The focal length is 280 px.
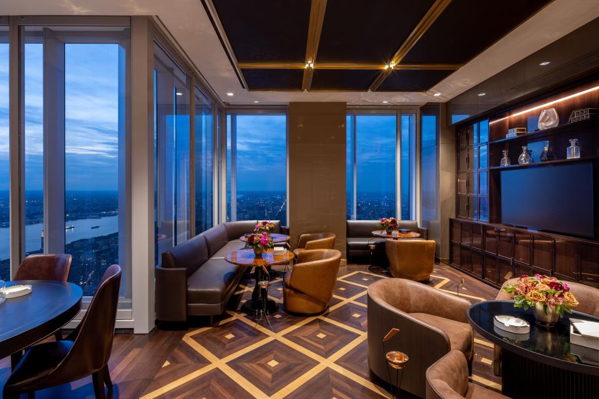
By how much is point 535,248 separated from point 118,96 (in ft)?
18.6

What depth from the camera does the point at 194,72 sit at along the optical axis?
4535 mm

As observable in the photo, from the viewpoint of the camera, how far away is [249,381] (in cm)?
227

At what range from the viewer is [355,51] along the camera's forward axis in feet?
11.8

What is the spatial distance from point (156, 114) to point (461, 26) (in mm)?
3630

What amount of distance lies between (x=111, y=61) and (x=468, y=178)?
20.3 feet

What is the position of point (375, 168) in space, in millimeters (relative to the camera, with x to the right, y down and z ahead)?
(1875, -773, 6863)

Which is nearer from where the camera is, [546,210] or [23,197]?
[23,197]

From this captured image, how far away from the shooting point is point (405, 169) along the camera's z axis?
22.5 feet

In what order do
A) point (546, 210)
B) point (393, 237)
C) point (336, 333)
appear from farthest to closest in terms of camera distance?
point (393, 237) > point (546, 210) > point (336, 333)

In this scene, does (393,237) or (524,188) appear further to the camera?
(393,237)

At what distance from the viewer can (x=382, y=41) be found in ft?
11.0

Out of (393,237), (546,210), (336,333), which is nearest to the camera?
(336,333)

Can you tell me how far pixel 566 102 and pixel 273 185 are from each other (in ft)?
17.5

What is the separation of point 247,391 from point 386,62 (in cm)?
418

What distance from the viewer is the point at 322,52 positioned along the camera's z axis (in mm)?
3633

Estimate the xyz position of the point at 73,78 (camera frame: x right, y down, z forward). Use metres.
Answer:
(-2.61, -1.39, 3.23)

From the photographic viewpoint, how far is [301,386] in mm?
2211

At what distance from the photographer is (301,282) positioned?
3328 millimetres

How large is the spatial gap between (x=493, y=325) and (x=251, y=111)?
618 cm

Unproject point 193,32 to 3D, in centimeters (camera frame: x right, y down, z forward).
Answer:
(-126, -200, 333)

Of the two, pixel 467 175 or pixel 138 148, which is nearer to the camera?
pixel 138 148

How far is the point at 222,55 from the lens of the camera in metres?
3.94
